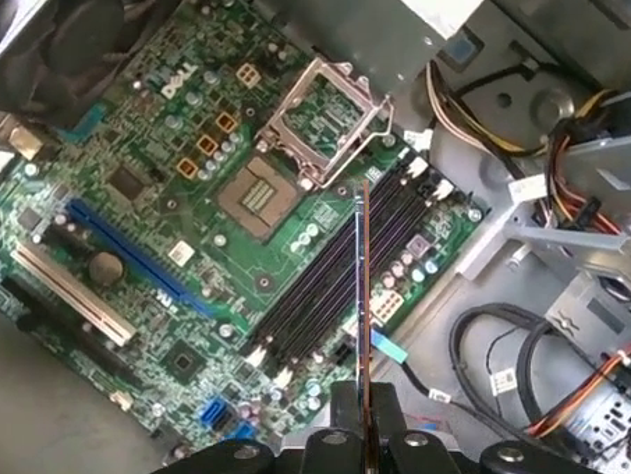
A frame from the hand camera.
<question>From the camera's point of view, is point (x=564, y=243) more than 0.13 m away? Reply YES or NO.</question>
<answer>YES.</answer>
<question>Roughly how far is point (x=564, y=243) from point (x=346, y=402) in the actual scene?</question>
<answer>0.160 m.</answer>
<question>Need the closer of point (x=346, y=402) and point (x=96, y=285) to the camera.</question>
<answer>Point (x=346, y=402).</answer>
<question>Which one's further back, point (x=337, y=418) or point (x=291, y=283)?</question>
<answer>Point (x=291, y=283).</answer>
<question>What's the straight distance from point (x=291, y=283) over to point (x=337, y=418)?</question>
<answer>0.206 m.</answer>
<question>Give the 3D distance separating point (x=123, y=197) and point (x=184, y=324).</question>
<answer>0.088 m.</answer>
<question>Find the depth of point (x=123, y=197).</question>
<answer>0.342 m.</answer>
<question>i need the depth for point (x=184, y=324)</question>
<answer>0.347 m.</answer>
